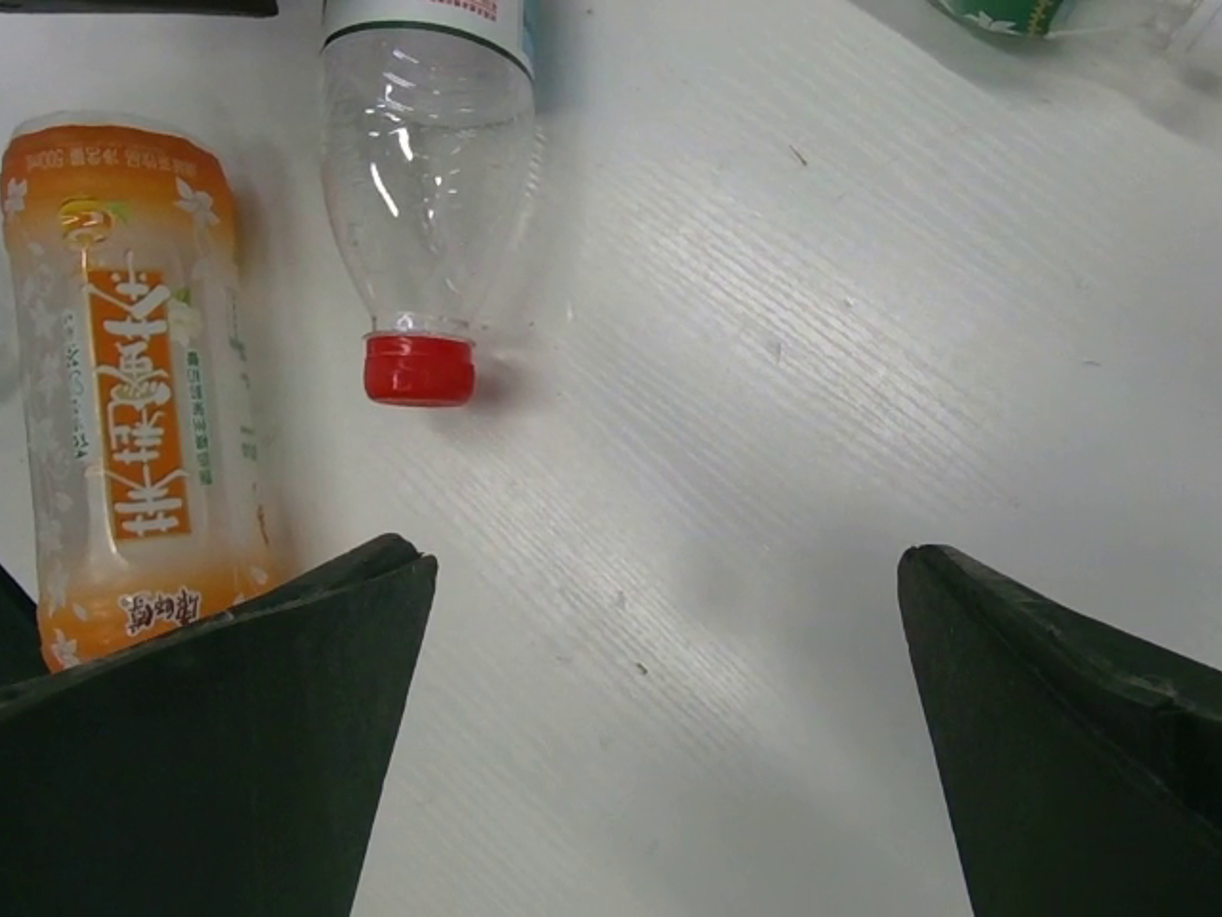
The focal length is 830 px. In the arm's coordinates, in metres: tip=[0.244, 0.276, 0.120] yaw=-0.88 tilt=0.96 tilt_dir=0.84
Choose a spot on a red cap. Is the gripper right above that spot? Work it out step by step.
Red cap: pixel (421, 363)
Where the gripper would land: (742, 537)
Gap right in the picture: about -0.088 m
Gap up in the picture: about 0.051 m
Picture right, in the arm's axes = (cos(yaw), sin(yaw)) = (cos(-0.88), sin(-0.88)) = (0.637, -0.771)
Picture up, in the arm's axes = (-sin(yaw), cos(yaw)) = (0.771, 0.637)
Move = gap right * picture right + gap up * picture up = -0.088 * (0.637, -0.771) + 0.051 * (0.771, 0.637) = (-0.017, 0.100) m
Target = tip + move = (0.244, 0.276) + (-0.017, 0.100) = (0.227, 0.376) m
Length of the move = sqrt((-0.017)^2 + 0.100^2) = 0.101 m
Lined up (within 0.02 m)? 0.101 >= 0.02, so no
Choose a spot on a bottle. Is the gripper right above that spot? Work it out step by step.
Bottle: pixel (426, 58)
Where the gripper would land: (742, 537)
Gap right in the picture: about -0.079 m
Gap up in the picture: about 0.132 m
Picture right, in the arm's axes = (cos(yaw), sin(yaw)) = (cos(-0.88), sin(-0.88)) = (0.637, -0.771)
Picture up, in the arm's axes = (-sin(yaw), cos(yaw)) = (0.771, 0.637)
Move = gap right * picture right + gap up * picture up = -0.079 * (0.637, -0.771) + 0.132 * (0.771, 0.637) = (0.051, 0.145) m
Target = tip + move = (0.244, 0.276) + (0.051, 0.145) = (0.295, 0.421) m
Length of the move = sqrt(0.051^2 + 0.145^2) = 0.154 m
Lined up (within 0.02 m)? 0.154 >= 0.02, so no
